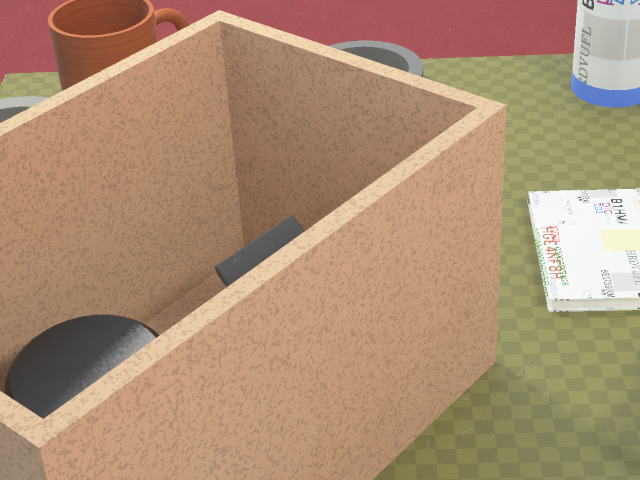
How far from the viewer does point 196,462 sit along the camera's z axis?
0.51m

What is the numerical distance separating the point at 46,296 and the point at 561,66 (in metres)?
0.51

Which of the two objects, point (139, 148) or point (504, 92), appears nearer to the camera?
point (139, 148)

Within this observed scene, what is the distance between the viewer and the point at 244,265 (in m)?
0.66

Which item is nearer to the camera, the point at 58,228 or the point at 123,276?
the point at 58,228

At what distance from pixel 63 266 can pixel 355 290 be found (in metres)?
0.20

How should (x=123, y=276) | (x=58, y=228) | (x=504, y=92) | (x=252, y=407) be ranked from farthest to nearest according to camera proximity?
(x=504, y=92), (x=123, y=276), (x=58, y=228), (x=252, y=407)

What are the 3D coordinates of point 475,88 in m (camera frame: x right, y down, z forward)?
(0.124, -0.121, 0.983)

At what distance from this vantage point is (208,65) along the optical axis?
0.72 metres

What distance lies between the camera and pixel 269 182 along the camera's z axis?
0.76 m

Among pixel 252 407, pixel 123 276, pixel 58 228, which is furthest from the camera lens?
pixel 123 276

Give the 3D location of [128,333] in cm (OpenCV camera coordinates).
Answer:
(-9.9, 4.8, 63.7)

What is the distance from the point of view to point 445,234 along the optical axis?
0.61 m

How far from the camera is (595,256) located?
77.6cm

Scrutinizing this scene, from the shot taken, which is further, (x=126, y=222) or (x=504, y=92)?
(x=504, y=92)

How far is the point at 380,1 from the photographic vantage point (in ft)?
8.95

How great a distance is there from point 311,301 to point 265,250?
130 millimetres

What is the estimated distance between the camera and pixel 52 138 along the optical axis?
645 millimetres

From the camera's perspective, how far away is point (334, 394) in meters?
0.58

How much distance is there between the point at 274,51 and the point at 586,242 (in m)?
0.24

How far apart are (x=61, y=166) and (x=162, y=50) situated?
0.290ft

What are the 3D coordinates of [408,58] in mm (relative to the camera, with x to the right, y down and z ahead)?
(70, -144, 979)

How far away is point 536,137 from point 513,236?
0.13m
